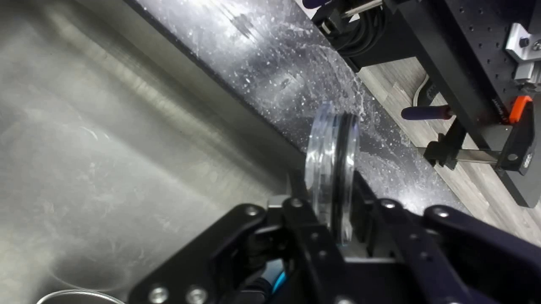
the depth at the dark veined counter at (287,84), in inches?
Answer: Roughly 9.5 in.
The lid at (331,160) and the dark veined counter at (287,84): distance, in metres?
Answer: Best guess: 0.106 m.
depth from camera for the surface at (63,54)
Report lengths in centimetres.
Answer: Approximately 26.7 cm.
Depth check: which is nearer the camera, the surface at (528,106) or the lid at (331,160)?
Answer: The lid at (331,160) is nearer.
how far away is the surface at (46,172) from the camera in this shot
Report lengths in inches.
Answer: Estimated at 11.2 in.
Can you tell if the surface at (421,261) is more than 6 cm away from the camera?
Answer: Yes
